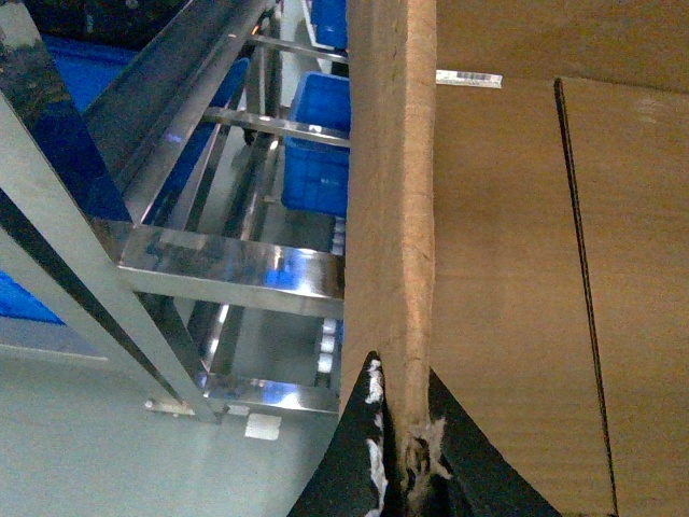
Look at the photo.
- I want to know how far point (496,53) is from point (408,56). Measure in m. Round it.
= 0.26
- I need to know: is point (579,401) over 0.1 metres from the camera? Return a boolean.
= True
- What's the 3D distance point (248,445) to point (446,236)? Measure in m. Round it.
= 0.74
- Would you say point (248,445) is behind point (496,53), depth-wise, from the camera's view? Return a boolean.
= True
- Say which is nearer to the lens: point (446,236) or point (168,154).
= point (446,236)
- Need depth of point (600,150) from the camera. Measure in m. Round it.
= 0.31
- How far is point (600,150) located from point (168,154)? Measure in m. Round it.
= 0.35
